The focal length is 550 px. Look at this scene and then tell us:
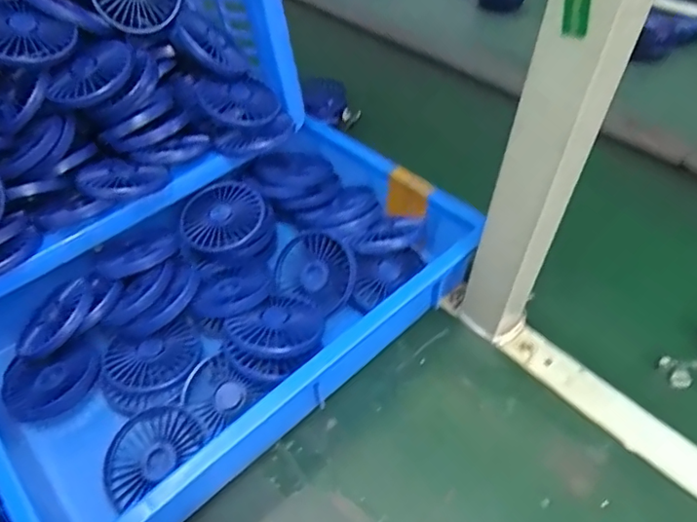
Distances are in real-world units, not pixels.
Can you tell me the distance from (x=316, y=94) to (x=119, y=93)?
14.45 inches

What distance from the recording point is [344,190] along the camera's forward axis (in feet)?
1.974

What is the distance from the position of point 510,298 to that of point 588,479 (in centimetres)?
14.6

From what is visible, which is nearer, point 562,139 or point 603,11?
point 603,11

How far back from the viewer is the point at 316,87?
2.672ft

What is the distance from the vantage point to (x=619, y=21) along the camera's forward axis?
0.986 feet

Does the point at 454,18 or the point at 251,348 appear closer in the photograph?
the point at 251,348

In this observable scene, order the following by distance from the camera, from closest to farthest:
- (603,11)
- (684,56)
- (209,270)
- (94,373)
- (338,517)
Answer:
1. (603,11)
2. (338,517)
3. (94,373)
4. (209,270)
5. (684,56)

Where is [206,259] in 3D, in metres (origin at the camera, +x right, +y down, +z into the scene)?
(-0.144, -0.002, 0.543)

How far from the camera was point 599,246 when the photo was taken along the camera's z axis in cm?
62.9

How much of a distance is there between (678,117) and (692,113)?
34 millimetres

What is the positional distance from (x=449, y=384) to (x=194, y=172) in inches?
12.42

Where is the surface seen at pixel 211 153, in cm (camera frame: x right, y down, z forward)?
(-14.2, -11.1, 55.3)

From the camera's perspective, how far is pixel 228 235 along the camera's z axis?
1.770 ft

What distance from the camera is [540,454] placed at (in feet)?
1.489

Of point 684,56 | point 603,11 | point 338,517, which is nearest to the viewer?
point 603,11

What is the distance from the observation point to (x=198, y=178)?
550 millimetres

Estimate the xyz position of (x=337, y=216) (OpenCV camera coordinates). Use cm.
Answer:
(-1.2, -4.4, 54.4)

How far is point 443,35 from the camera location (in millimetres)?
1167

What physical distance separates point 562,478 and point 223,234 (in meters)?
0.358

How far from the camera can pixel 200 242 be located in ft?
1.744

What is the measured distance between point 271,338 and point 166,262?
123 millimetres

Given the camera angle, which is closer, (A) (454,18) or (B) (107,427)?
(B) (107,427)
